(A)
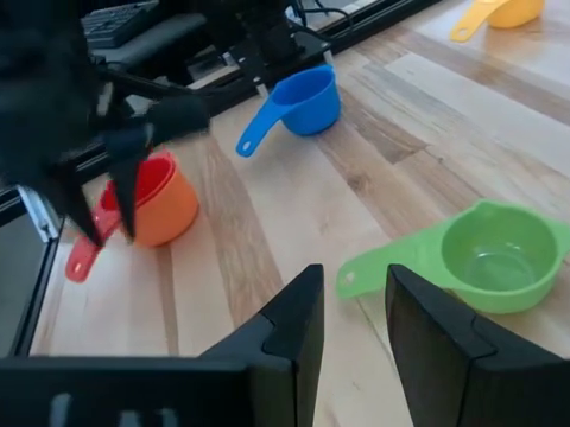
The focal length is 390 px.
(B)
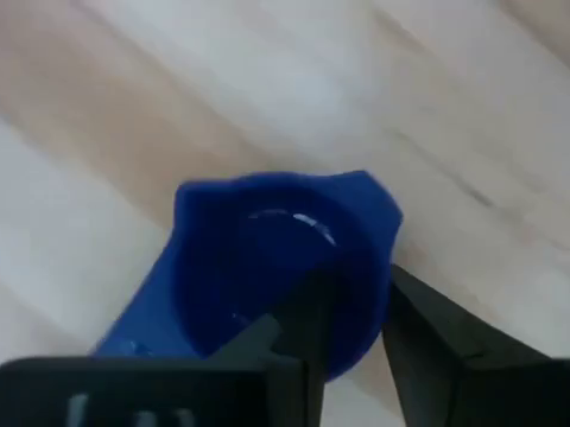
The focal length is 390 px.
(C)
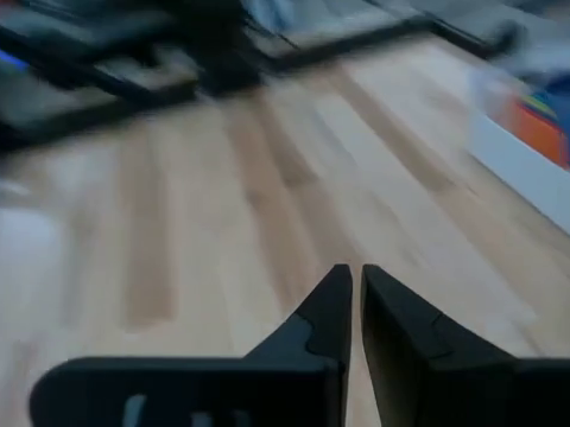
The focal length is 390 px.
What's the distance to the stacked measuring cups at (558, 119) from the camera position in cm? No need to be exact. 31 cm.
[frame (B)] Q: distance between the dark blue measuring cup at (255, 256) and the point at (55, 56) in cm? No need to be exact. 8 cm.
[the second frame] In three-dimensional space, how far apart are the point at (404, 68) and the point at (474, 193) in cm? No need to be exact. 4 cm.
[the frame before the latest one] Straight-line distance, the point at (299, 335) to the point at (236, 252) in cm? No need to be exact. 4 cm.
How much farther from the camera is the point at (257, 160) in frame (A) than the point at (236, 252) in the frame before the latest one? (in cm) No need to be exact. 34 cm.
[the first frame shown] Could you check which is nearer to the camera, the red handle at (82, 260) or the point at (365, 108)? The red handle at (82, 260).
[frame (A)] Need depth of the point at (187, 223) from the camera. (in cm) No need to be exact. 39 cm.
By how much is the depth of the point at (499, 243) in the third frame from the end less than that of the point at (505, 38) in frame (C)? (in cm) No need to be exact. 32 cm.
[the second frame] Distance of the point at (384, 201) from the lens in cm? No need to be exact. 10 cm.
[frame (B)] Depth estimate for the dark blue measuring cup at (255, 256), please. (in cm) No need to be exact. 10 cm.
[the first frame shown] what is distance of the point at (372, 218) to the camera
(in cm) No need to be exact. 31 cm.
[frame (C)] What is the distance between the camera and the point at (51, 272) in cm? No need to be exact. 40 cm.
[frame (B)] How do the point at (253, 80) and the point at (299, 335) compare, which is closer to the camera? The point at (299, 335).
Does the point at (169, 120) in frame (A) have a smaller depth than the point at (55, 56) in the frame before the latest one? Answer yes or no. No.
